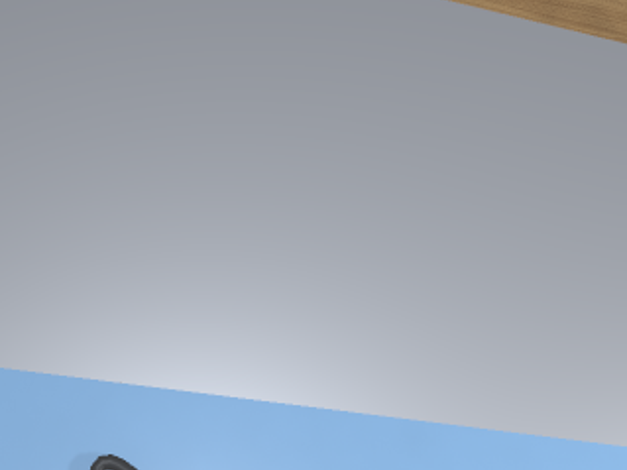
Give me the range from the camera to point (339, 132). 416 millimetres
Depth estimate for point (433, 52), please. 456 millimetres
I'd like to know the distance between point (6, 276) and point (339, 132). 201 millimetres
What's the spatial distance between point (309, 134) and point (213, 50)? 85 millimetres
